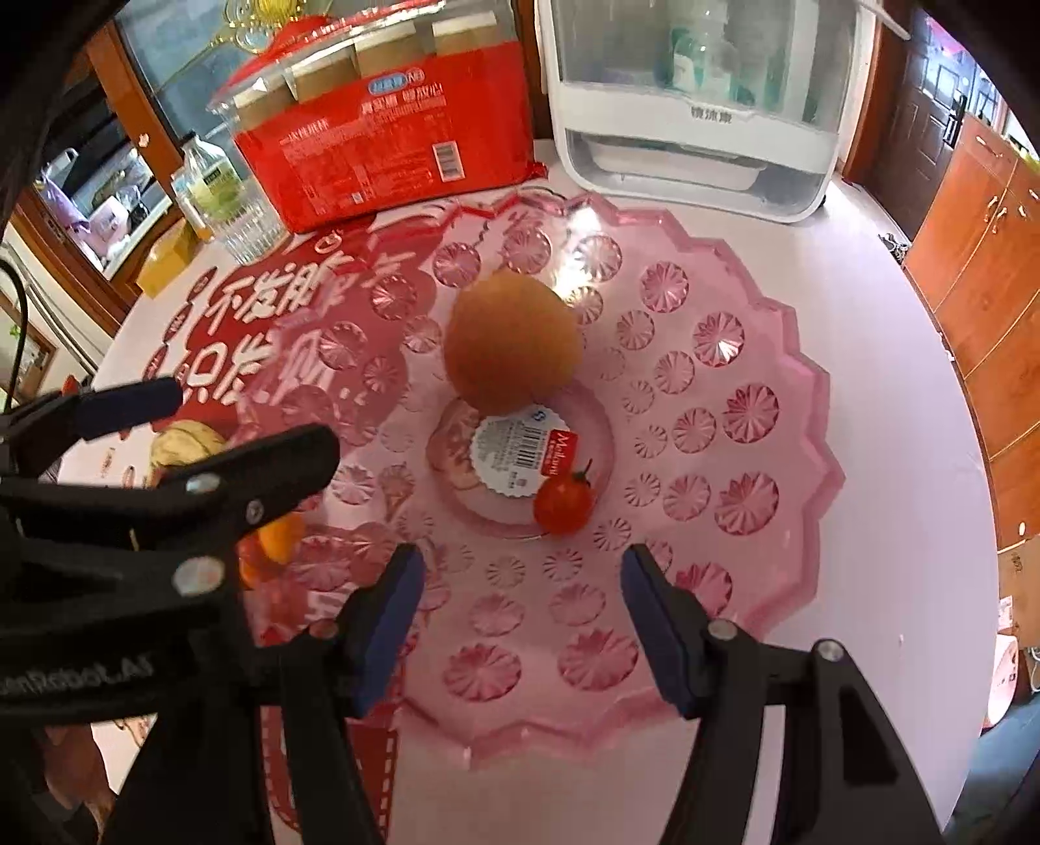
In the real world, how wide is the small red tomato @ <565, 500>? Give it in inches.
1.1 in
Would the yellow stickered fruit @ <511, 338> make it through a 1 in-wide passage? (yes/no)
no
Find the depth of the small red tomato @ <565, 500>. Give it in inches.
6.8 in
